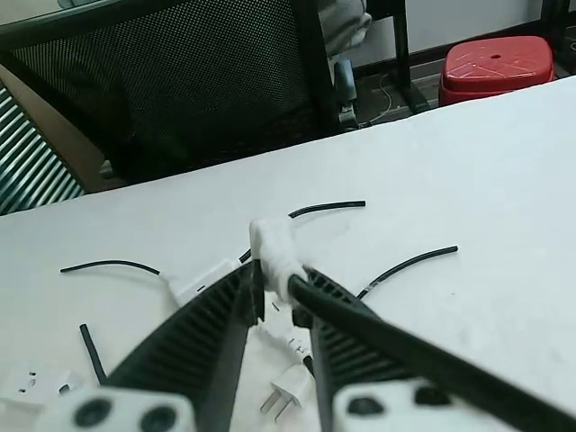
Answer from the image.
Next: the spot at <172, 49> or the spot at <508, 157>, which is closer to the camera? spot at <508, 157>
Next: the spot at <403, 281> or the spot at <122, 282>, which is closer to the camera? spot at <403, 281>
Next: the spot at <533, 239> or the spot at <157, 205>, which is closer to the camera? spot at <533, 239>
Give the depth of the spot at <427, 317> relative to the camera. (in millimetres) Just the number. 264
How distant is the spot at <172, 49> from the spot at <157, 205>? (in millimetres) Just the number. 267
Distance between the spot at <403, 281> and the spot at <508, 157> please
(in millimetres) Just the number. 159
